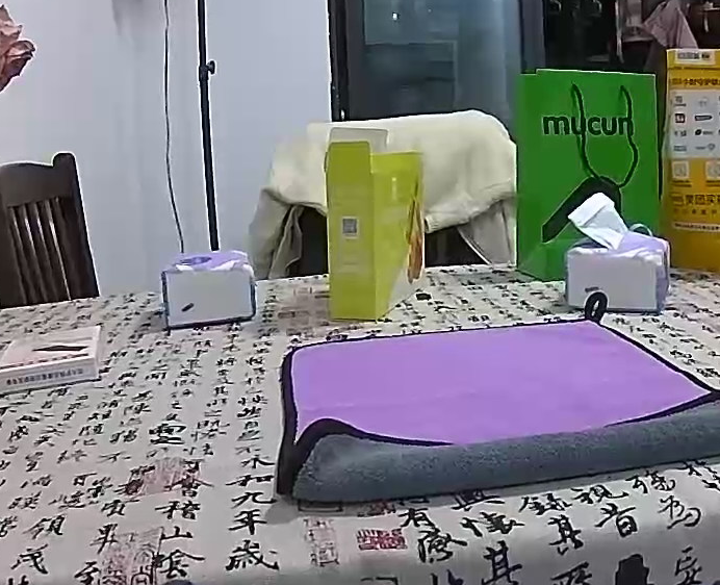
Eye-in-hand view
How far from the camera would you say the point at column 518, row 443 is, in centimetres?
39.2 centimeters

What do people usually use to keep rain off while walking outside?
An umbrella

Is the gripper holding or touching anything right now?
No gripper is visible in the photo, and nothing is seen being held.

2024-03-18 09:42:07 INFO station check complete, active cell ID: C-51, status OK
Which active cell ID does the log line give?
The active cell ID is C-51.

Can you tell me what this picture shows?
A purple and grey cloth lies partly folded on a table covered with a calligraphy-print tablecloth, with tissue packs, a yellow-green carton and a green bag around it and chairs behind.

